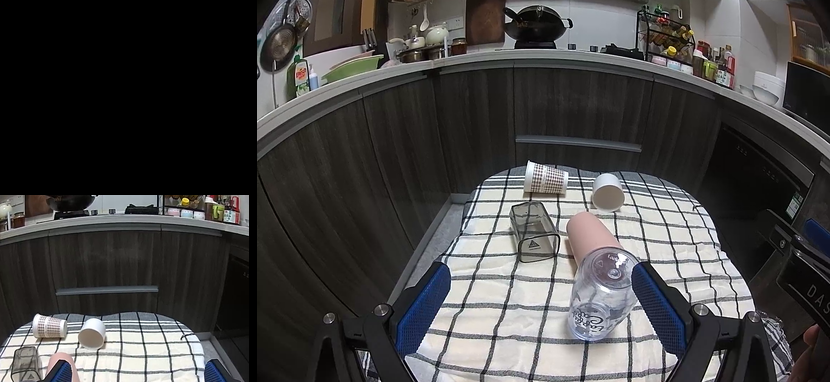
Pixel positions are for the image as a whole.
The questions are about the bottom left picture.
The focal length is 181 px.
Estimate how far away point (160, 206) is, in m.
1.18
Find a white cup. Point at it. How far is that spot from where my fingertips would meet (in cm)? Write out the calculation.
Where the fingertips would meet: at (139, 362), depth ≈ 12.9 cm
White cup: at (92, 333), depth ≈ 44.0 cm
Ahead = object depth - fingertip depth = 44.0 - 12.9 = 31.1 cm
Right of the fingertips ≈ -11.5 cm
Down from the fingertips ≈ 1.8 cm
Distance = √(ahead² + right² + down²) = √(31.1² + (-11.5)² + 1.8²) = 33.2 cm
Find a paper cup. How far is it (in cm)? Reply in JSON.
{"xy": [48, 326], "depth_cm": 46.5}
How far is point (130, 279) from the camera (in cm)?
98.0
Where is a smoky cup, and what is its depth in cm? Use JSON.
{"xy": [25, 364], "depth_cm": 31.9}
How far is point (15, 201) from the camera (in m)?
1.07
